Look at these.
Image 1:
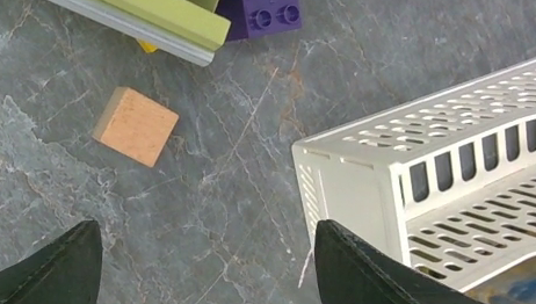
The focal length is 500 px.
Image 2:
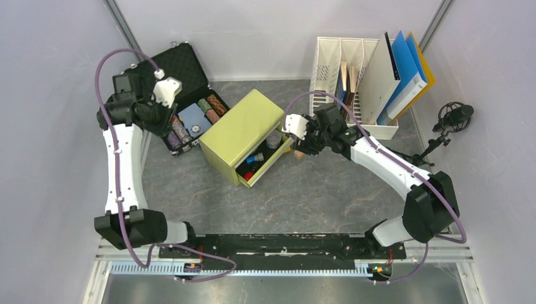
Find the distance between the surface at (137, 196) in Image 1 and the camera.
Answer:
27.3 cm
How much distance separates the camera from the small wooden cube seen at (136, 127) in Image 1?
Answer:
23.8 cm
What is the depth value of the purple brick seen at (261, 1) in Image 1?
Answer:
25.3 cm
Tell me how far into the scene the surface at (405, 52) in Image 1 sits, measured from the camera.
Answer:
35.0 cm
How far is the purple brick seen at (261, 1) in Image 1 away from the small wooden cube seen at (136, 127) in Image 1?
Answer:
8.8 cm
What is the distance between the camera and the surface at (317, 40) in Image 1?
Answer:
31.6 cm
